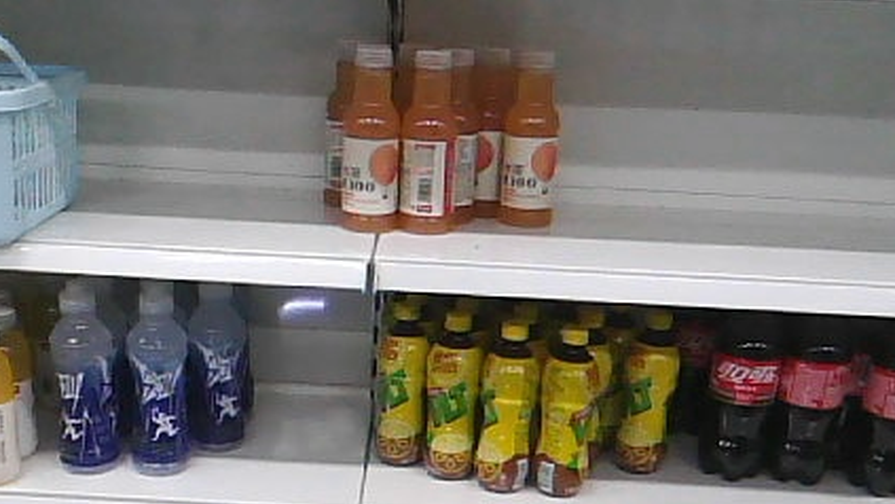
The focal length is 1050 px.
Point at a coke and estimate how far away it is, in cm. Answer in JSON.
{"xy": [743, 369], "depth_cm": 125.5}
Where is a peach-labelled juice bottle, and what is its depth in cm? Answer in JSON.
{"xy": [373, 119], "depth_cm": 114.9}
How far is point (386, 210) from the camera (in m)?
1.186
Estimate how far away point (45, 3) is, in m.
1.341
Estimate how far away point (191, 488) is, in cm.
124.5
